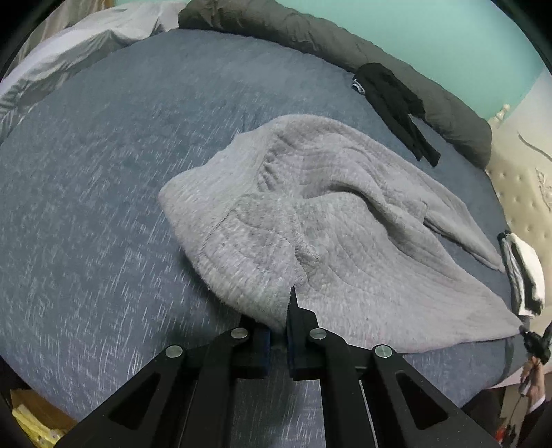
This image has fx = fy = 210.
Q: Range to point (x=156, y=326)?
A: 14.2 centimetres
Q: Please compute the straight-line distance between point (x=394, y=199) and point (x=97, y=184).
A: 37.5 centimetres
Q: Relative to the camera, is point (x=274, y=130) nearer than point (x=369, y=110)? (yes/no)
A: yes
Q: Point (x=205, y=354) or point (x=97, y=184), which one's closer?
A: point (x=205, y=354)
